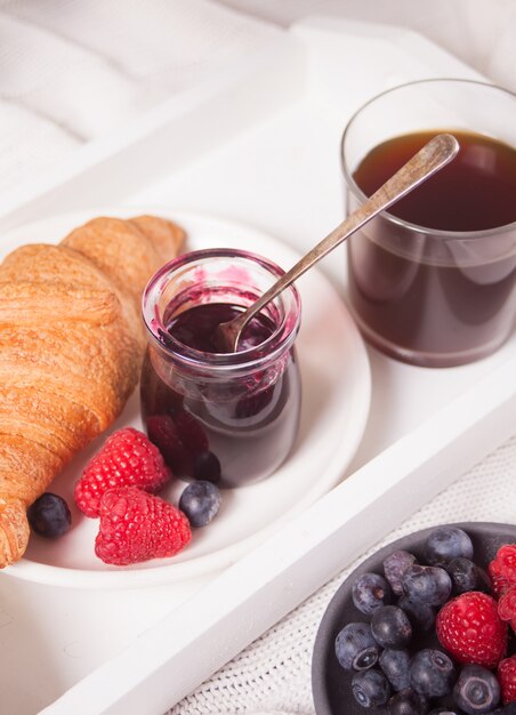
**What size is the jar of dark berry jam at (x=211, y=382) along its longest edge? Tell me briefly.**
Maybe 74mm.

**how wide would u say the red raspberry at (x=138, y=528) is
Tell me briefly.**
I'd put it at 22mm.

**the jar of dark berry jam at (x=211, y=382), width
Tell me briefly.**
I'd say 48mm.

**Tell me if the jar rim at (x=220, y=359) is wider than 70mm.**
no

